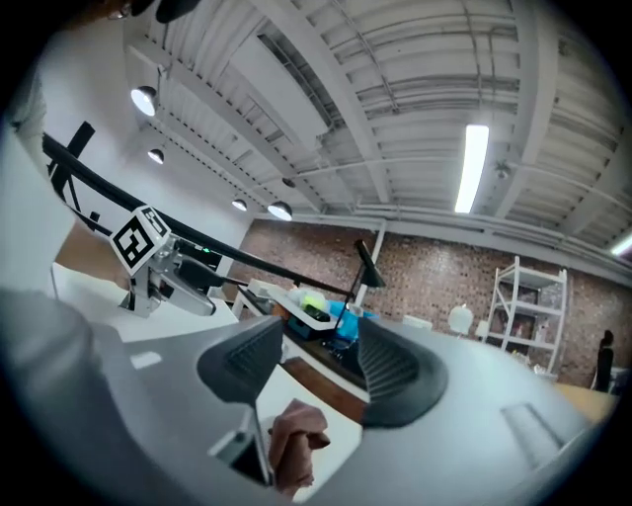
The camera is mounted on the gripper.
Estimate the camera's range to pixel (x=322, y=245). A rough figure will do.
Around 3.5 m.
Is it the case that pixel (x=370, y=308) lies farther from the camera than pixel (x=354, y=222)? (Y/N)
N.
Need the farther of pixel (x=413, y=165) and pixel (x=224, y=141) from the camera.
Pixel (x=224, y=141).
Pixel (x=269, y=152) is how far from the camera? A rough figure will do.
Around 2.6 m.
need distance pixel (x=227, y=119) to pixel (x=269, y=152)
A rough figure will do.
Around 1.0 m.
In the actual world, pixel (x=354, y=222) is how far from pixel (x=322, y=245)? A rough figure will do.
Around 0.9 m.
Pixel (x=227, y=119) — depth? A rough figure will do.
Around 1.8 m.
